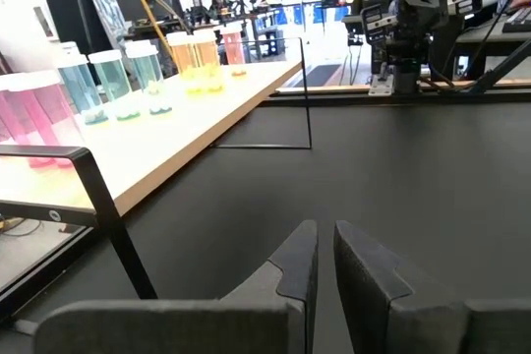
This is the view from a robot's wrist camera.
### In this image, how far are the gripper's fingertips from the white cap @ (108, 55)? Give it in inches. Roughly is fine.
11 inches

### Distance and direction, both horizontal and vertical, from the gripper's aim to the pink bottle @ (4, 129)? Give it in inches. Roughly is fine.
Left 9 inches / up 1 inch

### find the forward offset of the pink bottle @ (4, 129) from the fingertips along the tool axis
Give it in inches. Roughly is fine.
5 inches

